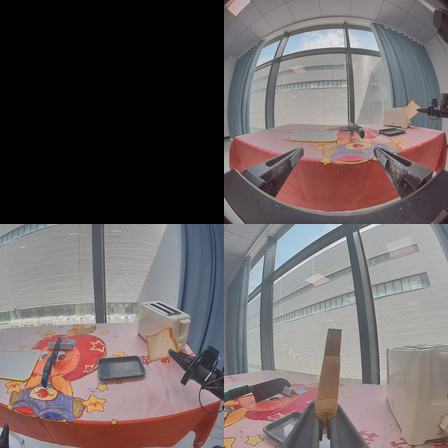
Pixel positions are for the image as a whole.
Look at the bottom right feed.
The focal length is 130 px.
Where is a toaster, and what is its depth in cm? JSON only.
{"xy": [431, 390], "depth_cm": 15.4}
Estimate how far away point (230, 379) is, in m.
0.679
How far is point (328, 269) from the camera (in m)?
1.146
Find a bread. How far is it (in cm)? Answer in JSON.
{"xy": [329, 372], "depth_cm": 8.8}
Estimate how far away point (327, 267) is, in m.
1.154
